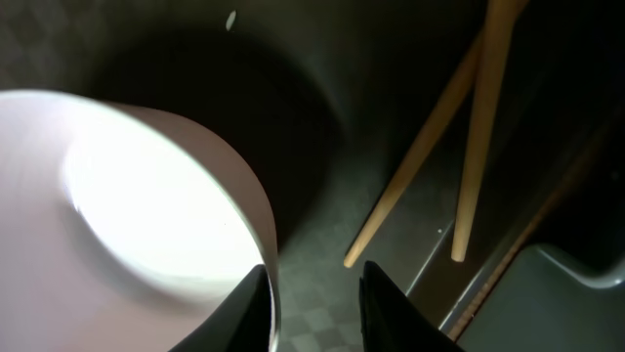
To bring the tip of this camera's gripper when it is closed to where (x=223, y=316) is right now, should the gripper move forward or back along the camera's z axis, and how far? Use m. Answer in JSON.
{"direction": "back", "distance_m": 0.028}

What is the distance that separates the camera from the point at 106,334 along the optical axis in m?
0.118

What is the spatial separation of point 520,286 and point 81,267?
172mm

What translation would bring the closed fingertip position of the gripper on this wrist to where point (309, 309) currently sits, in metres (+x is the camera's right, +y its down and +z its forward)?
(0.000, 0.027, 0.051)

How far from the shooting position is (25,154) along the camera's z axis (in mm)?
106

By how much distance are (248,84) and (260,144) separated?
22 mm

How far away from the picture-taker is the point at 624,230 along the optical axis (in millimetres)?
98

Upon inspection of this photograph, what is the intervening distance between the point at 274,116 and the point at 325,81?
0.023 metres

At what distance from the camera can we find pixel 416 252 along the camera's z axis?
129 mm

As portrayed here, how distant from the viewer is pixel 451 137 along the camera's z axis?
112 mm

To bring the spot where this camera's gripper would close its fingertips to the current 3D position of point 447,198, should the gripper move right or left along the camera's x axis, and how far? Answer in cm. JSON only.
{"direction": "right", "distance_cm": 5.3}

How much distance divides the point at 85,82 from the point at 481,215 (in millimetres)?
161

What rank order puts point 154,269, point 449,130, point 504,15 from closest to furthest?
point 504,15, point 449,130, point 154,269

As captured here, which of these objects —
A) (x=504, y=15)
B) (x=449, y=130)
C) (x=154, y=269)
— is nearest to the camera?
(x=504, y=15)

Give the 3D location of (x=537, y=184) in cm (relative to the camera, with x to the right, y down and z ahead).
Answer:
(8.2, 0.4, 11.3)

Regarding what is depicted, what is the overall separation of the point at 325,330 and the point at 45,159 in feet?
0.437

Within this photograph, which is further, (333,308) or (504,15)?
(333,308)

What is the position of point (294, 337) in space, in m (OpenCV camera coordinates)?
(-0.007, 0.079, 0.153)

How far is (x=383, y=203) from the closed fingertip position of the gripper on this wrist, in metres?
0.046

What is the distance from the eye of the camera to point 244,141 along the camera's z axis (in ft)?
0.402

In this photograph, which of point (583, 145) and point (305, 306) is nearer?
point (583, 145)

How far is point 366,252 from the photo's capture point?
0.132m

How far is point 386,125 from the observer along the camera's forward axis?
0.114 metres

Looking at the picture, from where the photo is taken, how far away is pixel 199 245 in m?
0.127

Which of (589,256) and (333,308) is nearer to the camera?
(589,256)

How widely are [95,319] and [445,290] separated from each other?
138 millimetres

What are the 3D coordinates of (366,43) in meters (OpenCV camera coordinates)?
(0.019, -0.044, 0.106)
